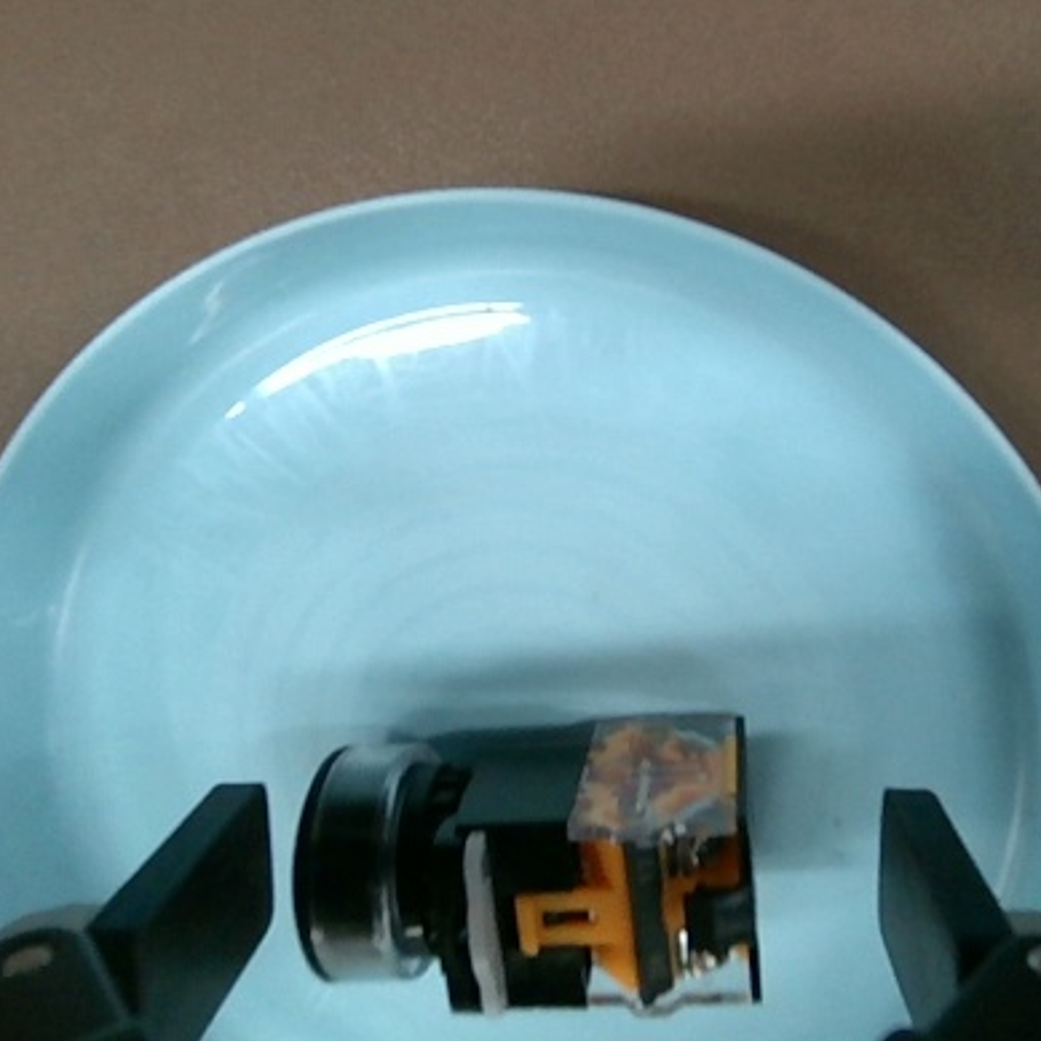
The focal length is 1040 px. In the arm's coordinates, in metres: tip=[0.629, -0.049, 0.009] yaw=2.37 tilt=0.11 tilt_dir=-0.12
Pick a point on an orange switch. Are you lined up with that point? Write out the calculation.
Orange switch: at (552, 871)
Where the gripper would land: (575, 845)
Error right in the image ~ 0.000 m
Error up in the image ~ 0.008 m, ignoring height (the point only appears below the landing spot because of the viewpoint)
Image right, in the arm's axes = (cos(yaw), sin(yaw)) = (cos(2.37), sin(2.37)) = (-0.717, 0.697)
Image up, in the arm's axes = (-sin(yaw), cos(yaw)) = (-0.697, -0.717)
Move = error right * image right + error up * image up = 0.000 * (-0.717, 0.697) + 0.008 * (-0.697, -0.717) = (-0.006, -0.006) m
Target = tip + move = (0.629, -0.049) + (-0.006, -0.006) = (0.623, -0.055) m
Distance to move = sqrt((-0.006)**2 + (-0.006)**2) = 0.008 m
Lined up (within 0.02 m)? 0.008 < 0.02, so yes
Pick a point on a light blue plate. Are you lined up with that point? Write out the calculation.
Light blue plate: at (579, 469)
Where the gripper would land: (575, 845)
Error right in the image ~ 0.001 m
Error up in the image ~ 0.059 m
Image right, in the arm's axes = (cos(yaw), sin(yaw)) = (cos(2.37), sin(2.37)) = (-0.717, 0.697)
Image up, in the arm's axes = (-sin(yaw), cos(yaw)) = (-0.697, -0.717)
Move = error right * image right + error up * image up = 0.001 * (-0.717, 0.697) + 0.059 * (-0.697, -0.717) = (-0.042, -0.042) m
Target = tip + move = (0.629, -0.049) + (-0.042, -0.042) = (0.587, -0.091) m
Distance to move = sqrt((-0.042)**2 + (-0.042)**2) = 0.059 m
Lined up (within 0.02 m)? 0.059 >= 0.02, so no
